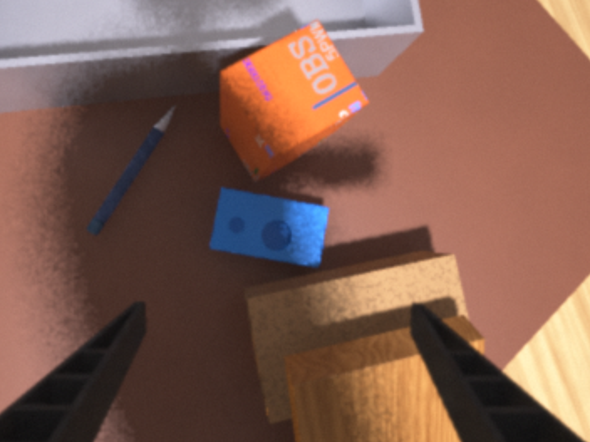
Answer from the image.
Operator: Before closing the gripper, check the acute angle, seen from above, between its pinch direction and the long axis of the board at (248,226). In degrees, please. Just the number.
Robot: 10
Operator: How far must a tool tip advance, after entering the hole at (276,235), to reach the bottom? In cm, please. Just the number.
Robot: 1.0
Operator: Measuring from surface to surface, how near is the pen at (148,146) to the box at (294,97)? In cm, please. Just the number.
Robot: 2.9
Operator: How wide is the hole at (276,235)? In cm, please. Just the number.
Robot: 1.8
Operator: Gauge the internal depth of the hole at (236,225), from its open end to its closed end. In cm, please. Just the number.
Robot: 0.5
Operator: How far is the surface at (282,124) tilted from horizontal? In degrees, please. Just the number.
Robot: 0
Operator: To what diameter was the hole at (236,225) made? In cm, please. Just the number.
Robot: 0.9
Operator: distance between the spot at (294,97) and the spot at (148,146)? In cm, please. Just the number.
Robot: 11.8
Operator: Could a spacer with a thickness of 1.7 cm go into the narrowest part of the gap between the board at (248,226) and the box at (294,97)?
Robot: no
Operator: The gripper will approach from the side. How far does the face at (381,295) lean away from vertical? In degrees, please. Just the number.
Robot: 90
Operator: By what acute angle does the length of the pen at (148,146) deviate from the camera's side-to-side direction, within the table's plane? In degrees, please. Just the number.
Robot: 59
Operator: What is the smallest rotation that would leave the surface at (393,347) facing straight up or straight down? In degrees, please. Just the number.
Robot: 62
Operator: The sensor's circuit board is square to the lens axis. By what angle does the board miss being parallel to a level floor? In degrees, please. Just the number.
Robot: 9
